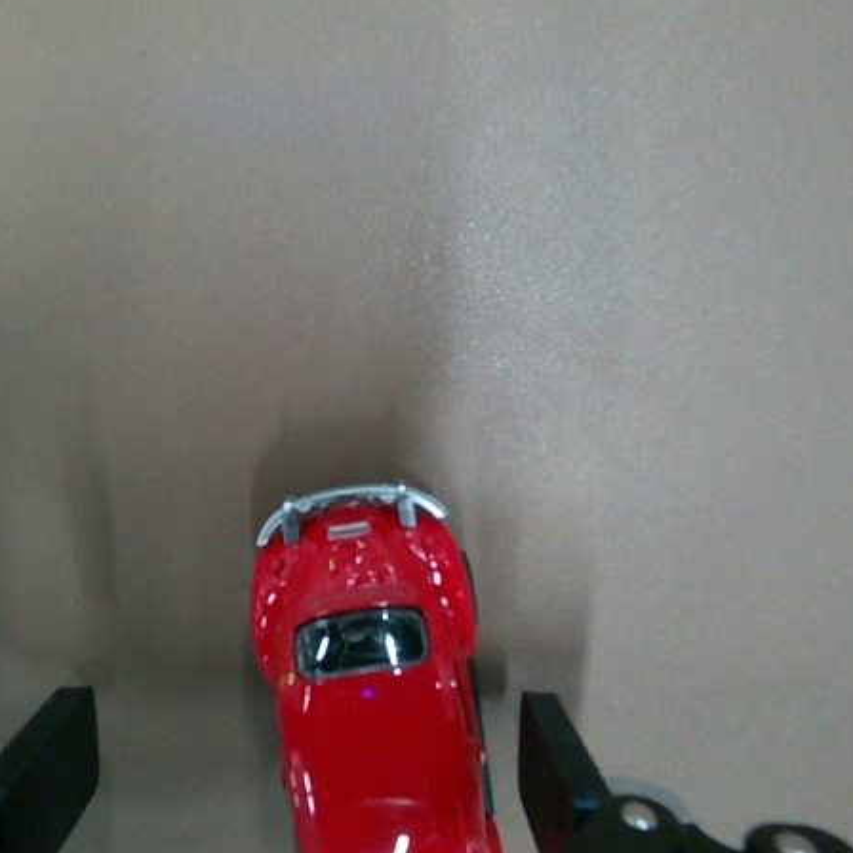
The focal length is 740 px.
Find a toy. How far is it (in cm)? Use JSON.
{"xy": [362, 598], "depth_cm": 13.4}
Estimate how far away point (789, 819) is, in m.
0.177
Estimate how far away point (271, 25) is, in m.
0.150
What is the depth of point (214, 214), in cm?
15.5
